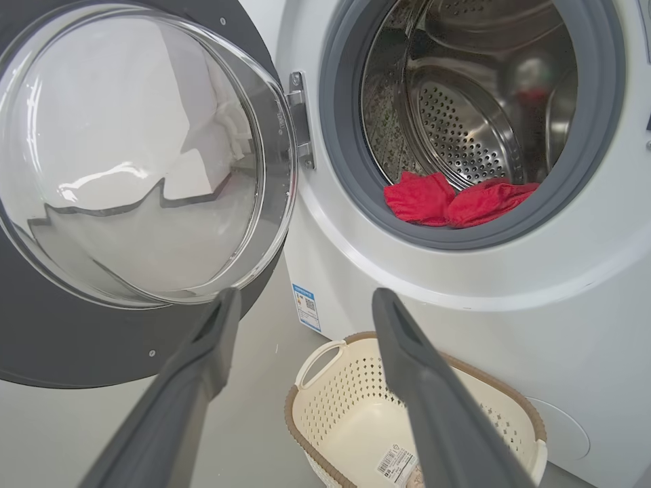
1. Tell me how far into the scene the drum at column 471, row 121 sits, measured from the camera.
0.664 meters
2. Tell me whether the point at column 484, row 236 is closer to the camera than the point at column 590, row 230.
no
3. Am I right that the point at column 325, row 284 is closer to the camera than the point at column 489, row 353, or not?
no
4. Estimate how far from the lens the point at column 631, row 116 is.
0.263 meters
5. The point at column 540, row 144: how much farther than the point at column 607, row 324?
0.281 meters
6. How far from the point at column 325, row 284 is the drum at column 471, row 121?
0.425 meters
